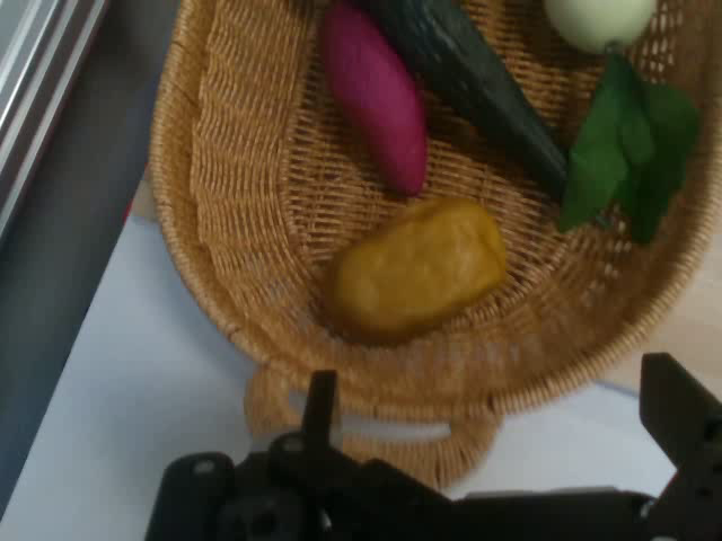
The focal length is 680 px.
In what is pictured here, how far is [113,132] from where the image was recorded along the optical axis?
438mm

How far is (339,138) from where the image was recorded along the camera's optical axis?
15.06 inches

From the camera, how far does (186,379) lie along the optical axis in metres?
0.38

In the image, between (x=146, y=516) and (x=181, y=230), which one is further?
(x=146, y=516)

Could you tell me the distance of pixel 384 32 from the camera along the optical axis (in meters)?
0.33

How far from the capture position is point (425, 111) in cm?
37.7

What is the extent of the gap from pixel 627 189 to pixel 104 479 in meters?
0.31

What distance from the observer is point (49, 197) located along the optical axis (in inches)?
17.38

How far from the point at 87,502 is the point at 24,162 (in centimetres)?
20.7

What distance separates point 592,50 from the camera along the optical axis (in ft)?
1.14

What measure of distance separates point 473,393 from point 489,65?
156mm

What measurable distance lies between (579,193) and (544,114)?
0.193 feet

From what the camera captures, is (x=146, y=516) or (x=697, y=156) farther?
(x=146, y=516)

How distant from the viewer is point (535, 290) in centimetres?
35.5

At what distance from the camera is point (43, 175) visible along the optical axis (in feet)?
1.45

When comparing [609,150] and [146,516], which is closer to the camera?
[609,150]

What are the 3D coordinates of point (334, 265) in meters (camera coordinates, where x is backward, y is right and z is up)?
(-0.333, -0.013, 0.002)

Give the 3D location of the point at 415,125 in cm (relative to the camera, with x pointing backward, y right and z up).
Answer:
(-34.4, 2.7, 7.3)

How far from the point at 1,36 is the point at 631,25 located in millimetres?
366

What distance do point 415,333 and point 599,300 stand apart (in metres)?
0.09

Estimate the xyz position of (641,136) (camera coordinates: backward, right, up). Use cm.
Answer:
(-32.7, 13.3, 6.3)
